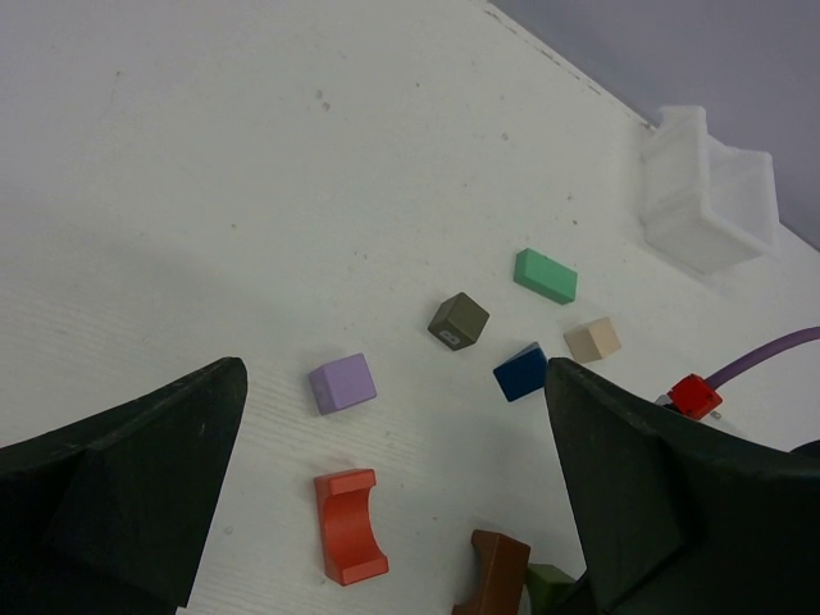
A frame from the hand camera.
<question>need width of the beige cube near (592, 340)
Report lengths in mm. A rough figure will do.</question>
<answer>Probably around 42 mm.</answer>
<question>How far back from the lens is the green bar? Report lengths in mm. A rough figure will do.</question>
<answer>About 434 mm.</answer>
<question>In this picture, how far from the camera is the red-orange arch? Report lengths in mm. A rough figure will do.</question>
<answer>301 mm or so.</answer>
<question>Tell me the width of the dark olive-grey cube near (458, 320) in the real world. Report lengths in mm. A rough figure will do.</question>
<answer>About 39 mm, judging by the image.</answer>
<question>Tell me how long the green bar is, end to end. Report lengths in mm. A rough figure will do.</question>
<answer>It measures roughly 61 mm.</answer>
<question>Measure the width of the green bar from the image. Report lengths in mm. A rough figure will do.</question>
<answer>Approximately 33 mm.</answer>
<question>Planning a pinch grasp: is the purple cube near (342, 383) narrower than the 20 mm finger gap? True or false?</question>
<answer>false</answer>
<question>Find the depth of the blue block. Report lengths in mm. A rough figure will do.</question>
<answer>It's roughly 392 mm from the lens.</answer>
